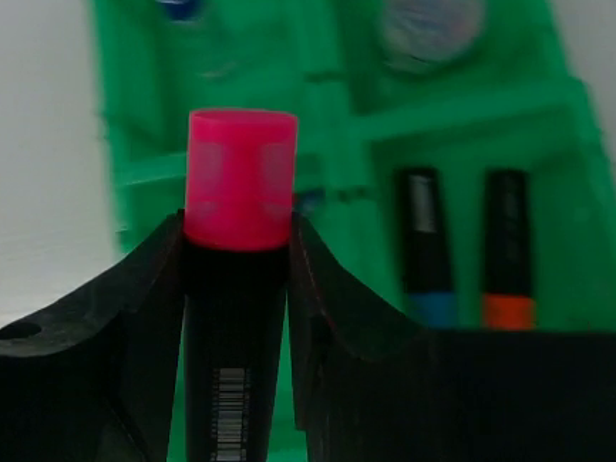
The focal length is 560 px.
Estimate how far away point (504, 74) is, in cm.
35.7
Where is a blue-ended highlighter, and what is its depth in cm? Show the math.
Location: (427, 286)
Opposite edges: (401, 252), (448, 245)
Size in pixels = √((448 - 401)² + (252 - 245)²) = 48 px
Real size ≈ 2.8 cm
Depth = focal length × real size / size in pixels = 560 × 2.8 / 48 = 32.7 cm
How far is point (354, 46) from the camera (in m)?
0.377
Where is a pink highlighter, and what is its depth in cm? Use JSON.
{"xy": [241, 148], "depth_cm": 12.1}
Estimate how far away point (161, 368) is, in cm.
9.7
